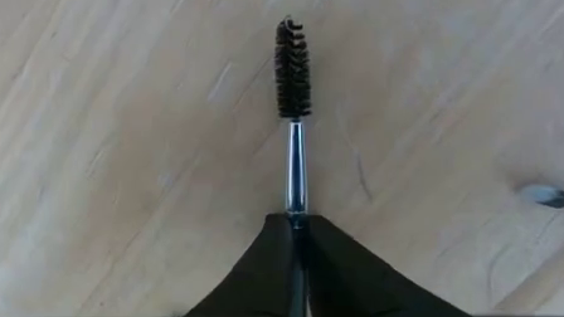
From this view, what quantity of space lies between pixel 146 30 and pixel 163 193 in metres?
0.03

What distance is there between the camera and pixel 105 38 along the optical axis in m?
0.07

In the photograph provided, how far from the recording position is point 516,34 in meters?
0.07

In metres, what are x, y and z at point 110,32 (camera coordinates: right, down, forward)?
(-0.031, -0.023, 0.071)

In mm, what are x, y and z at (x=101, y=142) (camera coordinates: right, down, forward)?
(-36, -3, 78)

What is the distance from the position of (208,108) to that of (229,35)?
0.01 meters

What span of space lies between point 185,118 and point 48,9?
0.102ft

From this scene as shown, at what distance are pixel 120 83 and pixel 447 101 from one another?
0.199 feet

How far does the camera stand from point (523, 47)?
0.07 metres

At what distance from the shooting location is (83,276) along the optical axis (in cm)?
8.7

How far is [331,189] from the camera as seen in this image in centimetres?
8.2

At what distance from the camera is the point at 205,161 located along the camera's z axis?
0.08 m

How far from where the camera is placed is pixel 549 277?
0.291 feet

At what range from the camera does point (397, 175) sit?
0.08m

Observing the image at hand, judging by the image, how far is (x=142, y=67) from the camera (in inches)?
2.89

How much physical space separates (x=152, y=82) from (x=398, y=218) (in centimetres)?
5.5

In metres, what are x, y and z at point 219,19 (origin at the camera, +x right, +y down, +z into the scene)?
(-0.011, -0.025, 0.071)

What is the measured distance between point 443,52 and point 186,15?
1.81 inches
